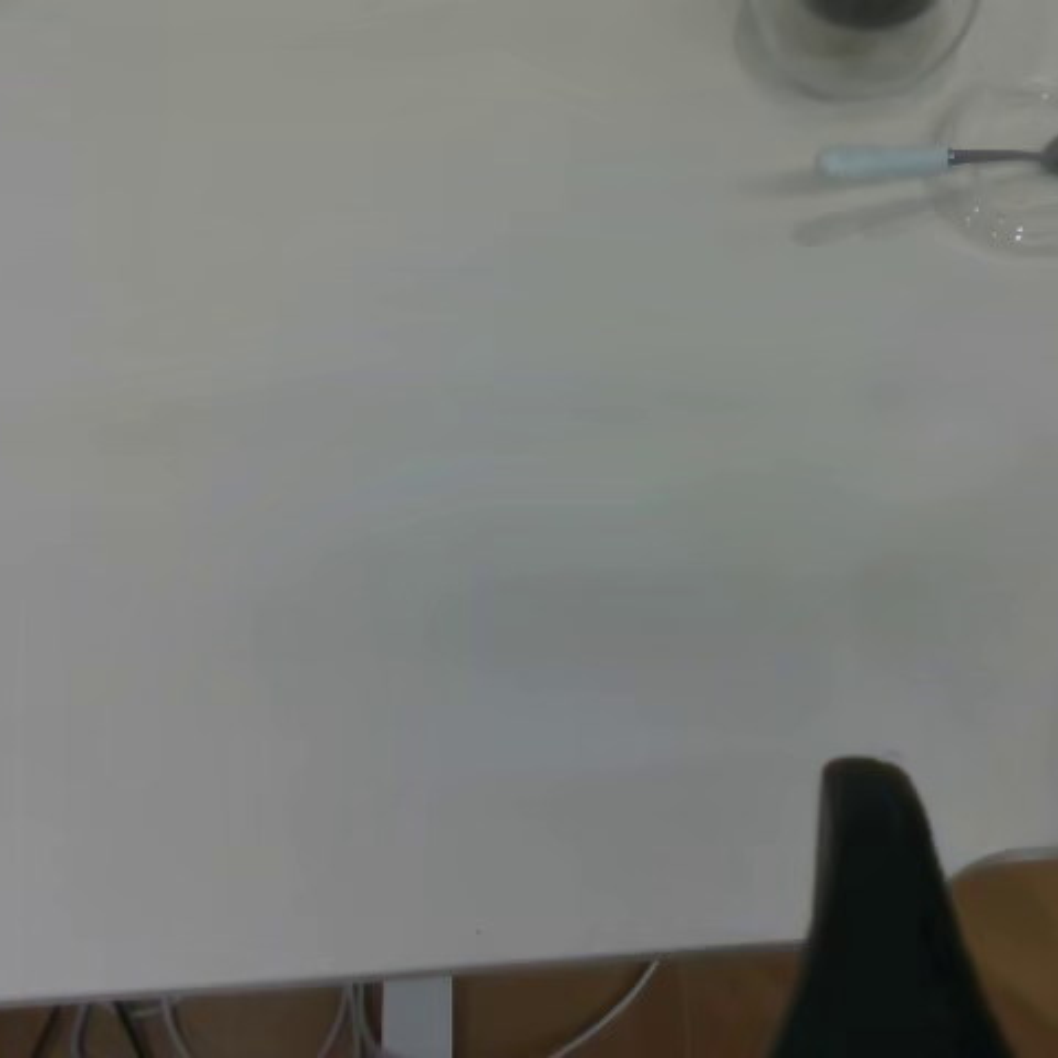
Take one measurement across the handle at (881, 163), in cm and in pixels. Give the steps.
Physical span ≈ 5.7 cm
Opposite edges: (816, 163), (948, 163)
Span in pixels = 948 - 816 = 132 px
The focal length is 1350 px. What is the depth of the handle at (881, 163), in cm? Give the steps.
Distance = focal length * physical span / span in pixels = 1350 * 5.7 / 132 = 58.3 cm
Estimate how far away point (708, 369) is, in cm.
54.5
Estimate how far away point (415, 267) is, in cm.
56.6
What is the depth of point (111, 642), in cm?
49.6
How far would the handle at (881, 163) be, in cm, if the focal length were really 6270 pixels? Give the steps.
Distance = focal length * physical span / span in pixels = 6270 * 5.7 / 132 = 270.8 cm
